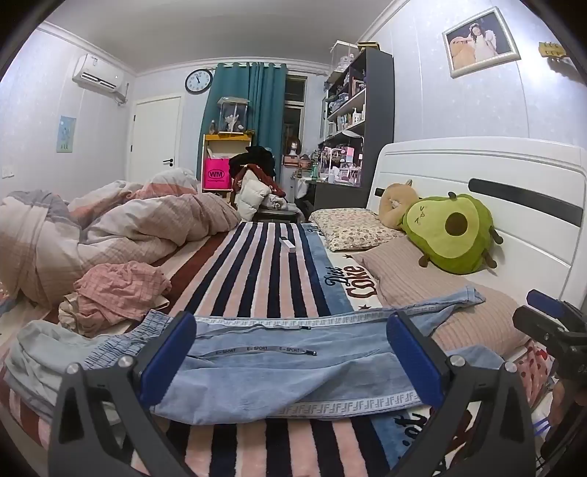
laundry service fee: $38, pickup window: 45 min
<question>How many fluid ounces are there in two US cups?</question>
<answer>There are 16 US fluid ounces in two US cups.</answer>
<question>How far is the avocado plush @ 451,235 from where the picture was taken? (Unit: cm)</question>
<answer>60.2</answer>
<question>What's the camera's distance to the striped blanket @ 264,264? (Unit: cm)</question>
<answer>82.4</answer>
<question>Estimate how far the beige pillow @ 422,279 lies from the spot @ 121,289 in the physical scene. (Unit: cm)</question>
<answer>80.1</answer>
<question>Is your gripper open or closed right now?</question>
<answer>My gripper is open, with its two fingers spread well apart.</answer>
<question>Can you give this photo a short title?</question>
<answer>Unmade bed in a cluttered bedroom</answer>
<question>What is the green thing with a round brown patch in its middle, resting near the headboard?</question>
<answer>It is a plush cushion shaped like a halved avocado.</answer>
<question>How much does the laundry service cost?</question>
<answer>The laundry service costs $38.</answer>
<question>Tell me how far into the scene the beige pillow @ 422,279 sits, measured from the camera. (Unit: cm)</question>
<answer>57.6</answer>
